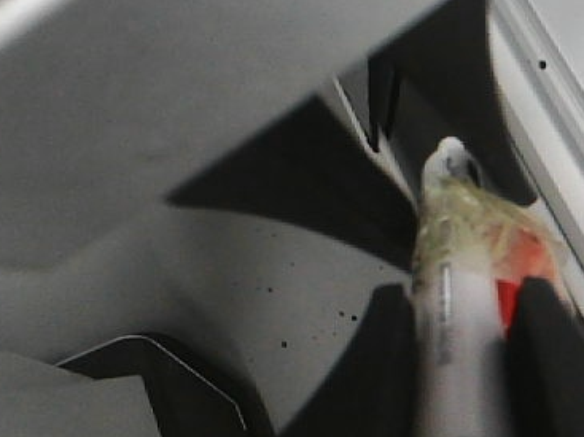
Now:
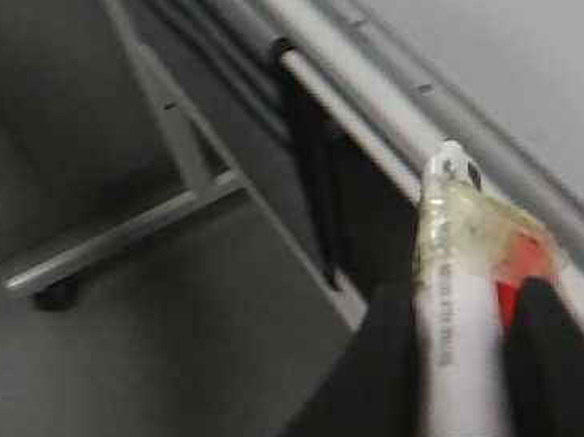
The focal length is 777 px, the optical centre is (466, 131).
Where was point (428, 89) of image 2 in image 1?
[543, 65]
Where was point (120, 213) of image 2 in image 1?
hidden
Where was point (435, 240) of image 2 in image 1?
moved
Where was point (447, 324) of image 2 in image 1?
moved
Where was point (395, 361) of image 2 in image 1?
on the gripper
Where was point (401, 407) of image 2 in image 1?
on the gripper
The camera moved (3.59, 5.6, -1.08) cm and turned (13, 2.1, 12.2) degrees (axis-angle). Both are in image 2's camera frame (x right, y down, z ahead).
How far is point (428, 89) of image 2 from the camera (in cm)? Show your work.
Same point in image 1: (543, 65)
Lens distortion: small
Corrected for the turn = (543, 65) rotated by (-13, -2.1, -12.2) degrees = (518, 229)
Shift in y = 229 - 89 = 140 px
Pixels from centre = 229 - 131 = 98 px
Depth = (focal length · move down - pixels from centre · move ahead) / shift = (777 · 5.6 - 98 · (-1.08)) / 140 = (4351.2 - (-105.84)) / 140 = 4457.04 / 140 = 31.8 cm
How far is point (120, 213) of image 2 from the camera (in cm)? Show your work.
Same point in image 1: hidden, so can't triangulate
Depth ≈ 124.9 cm
